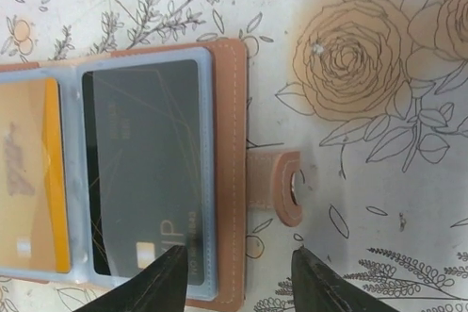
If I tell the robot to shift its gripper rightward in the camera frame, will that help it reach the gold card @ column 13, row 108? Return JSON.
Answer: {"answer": "no"}
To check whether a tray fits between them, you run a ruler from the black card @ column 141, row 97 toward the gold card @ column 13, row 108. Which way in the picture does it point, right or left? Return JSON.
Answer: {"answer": "left"}
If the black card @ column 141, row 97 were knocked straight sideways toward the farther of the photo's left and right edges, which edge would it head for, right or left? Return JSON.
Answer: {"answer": "right"}
